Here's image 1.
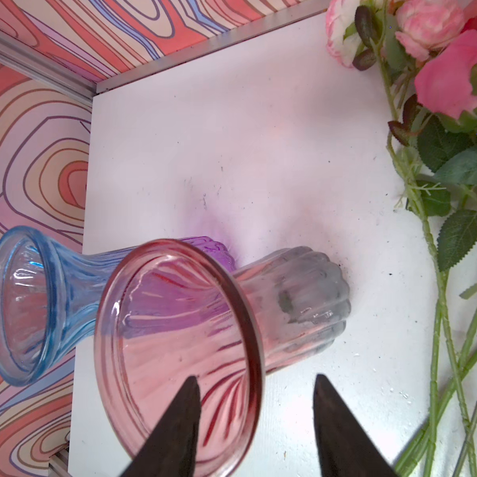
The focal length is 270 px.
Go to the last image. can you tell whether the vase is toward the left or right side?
Left.
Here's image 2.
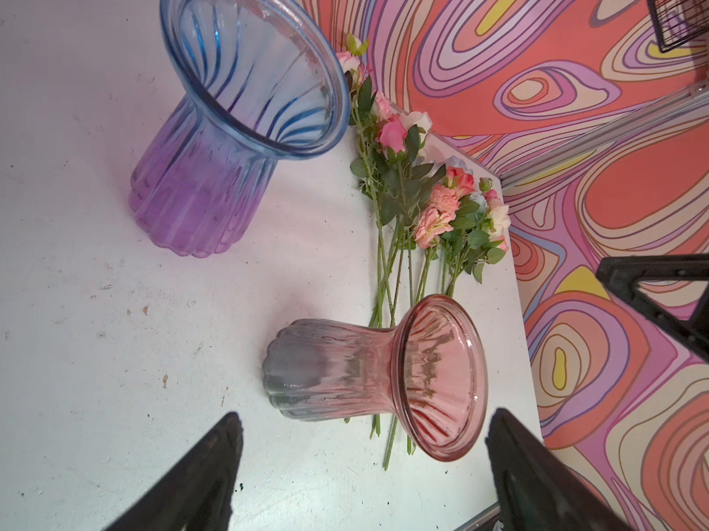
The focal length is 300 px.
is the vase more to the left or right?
Left.
